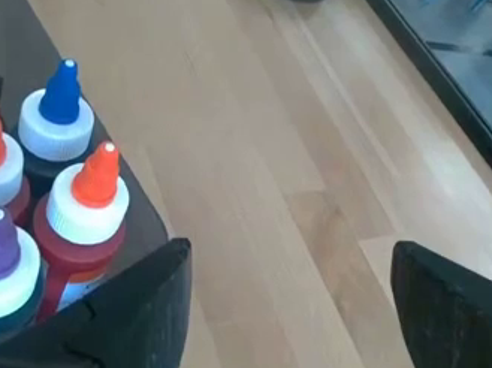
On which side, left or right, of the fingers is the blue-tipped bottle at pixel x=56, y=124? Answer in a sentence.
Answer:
The blue-tipped bottle at pixel x=56, y=124 lies to the gripper's left.
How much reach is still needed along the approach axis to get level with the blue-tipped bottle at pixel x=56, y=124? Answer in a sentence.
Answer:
Depth-wise, along the approach, the blue-tipped bottle at pixel x=56, y=124 lies in front of the fingers by 81 millimetres.
